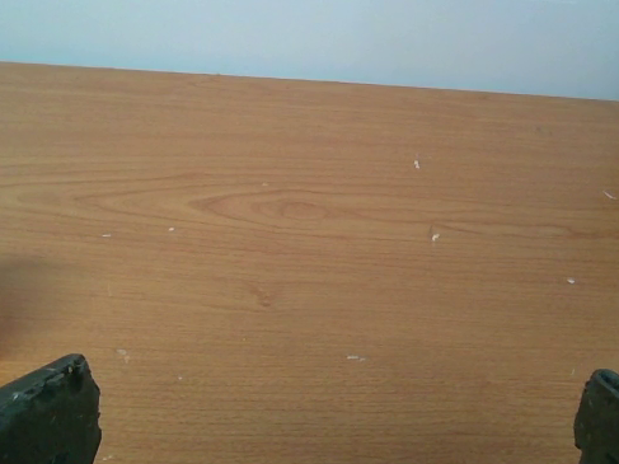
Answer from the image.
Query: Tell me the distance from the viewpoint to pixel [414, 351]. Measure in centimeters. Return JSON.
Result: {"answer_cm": 22.9}
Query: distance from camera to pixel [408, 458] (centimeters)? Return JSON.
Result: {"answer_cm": 19.1}
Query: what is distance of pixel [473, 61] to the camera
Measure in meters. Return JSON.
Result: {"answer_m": 0.434}
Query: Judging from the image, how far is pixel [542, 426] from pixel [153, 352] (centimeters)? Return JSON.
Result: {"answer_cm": 16.8}
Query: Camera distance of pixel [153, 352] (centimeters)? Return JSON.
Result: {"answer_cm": 22.5}
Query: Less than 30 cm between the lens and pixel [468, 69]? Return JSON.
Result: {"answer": false}
